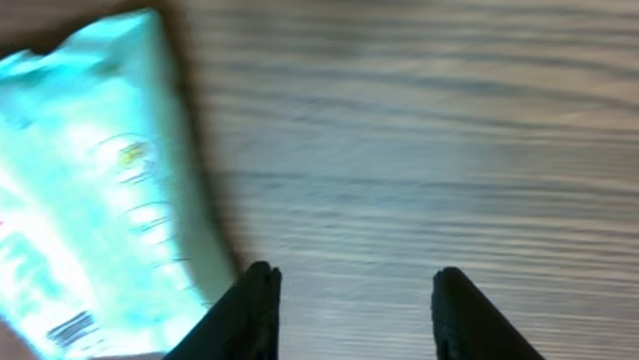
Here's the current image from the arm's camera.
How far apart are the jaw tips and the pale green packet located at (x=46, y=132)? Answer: 7.7cm.
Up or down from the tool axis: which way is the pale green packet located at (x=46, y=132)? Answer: Up.
